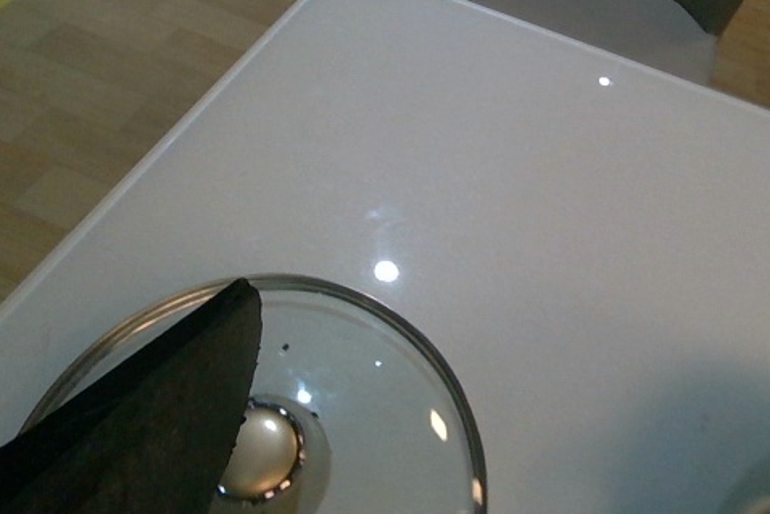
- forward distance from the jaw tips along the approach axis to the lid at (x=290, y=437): 4 in
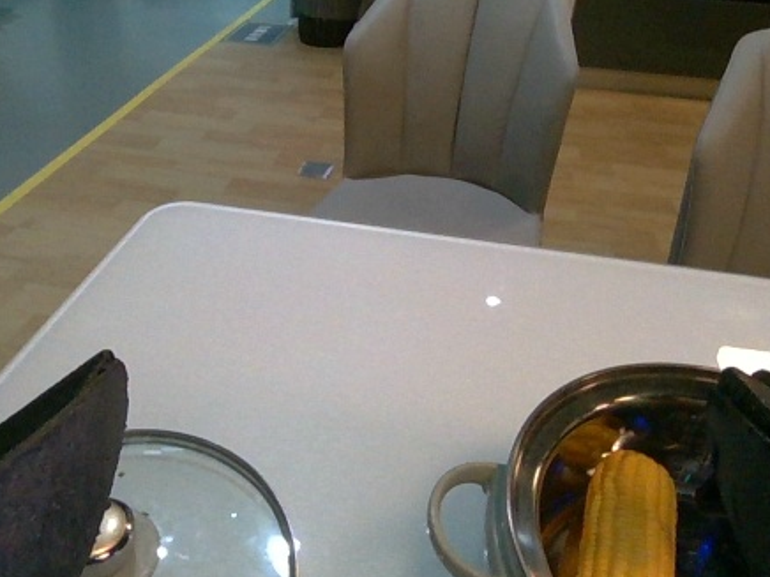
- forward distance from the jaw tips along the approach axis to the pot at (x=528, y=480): 7 in
